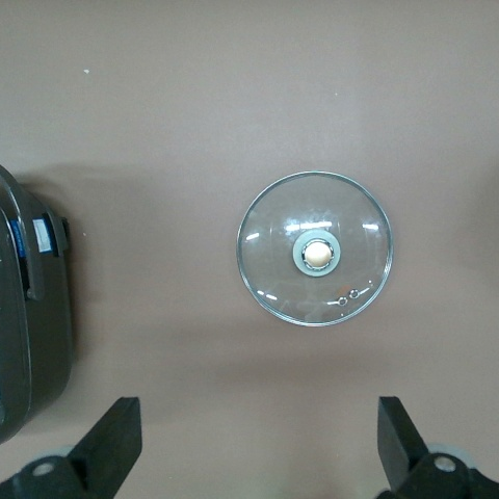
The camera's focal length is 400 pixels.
Q: Tell me if the lid at [316, 239] would slide into a 40 centimeters opening without touching the sides.
A: yes
